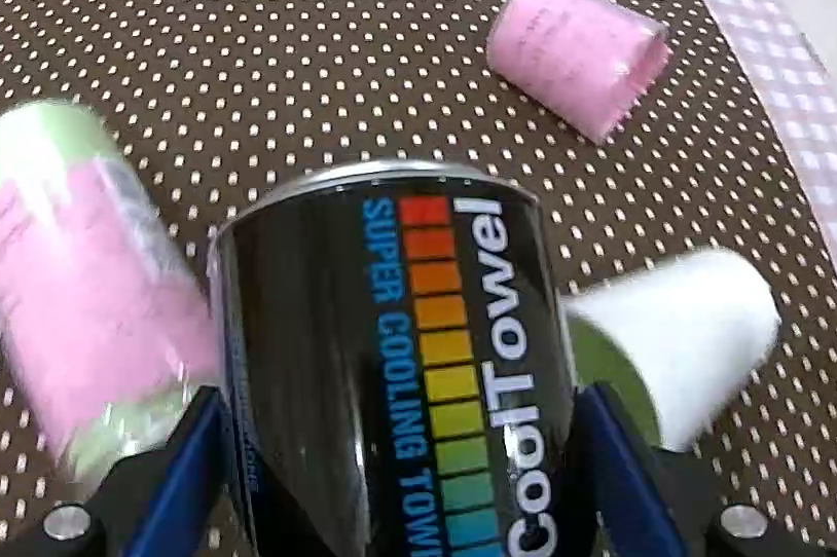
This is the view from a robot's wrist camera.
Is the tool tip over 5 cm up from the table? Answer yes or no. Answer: Yes.
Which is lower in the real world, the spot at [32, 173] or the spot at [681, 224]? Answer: It's the spot at [681, 224].
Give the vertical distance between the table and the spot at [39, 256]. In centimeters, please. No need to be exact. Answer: Its height is 6 cm.
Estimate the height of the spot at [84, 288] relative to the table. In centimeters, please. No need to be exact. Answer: Its height is 6 cm.
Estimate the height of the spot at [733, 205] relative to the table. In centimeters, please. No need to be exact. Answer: Its height is 0 cm.
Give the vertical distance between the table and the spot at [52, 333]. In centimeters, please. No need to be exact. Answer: It's 6 cm up.
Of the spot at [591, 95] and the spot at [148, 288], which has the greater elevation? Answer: It's the spot at [148, 288].
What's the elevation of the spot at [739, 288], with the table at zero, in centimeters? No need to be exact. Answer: It's 5 cm up.
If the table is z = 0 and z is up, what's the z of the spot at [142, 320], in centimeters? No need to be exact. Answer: It's 6 cm up.
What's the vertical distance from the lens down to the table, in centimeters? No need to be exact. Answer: The camera is at 22 cm.
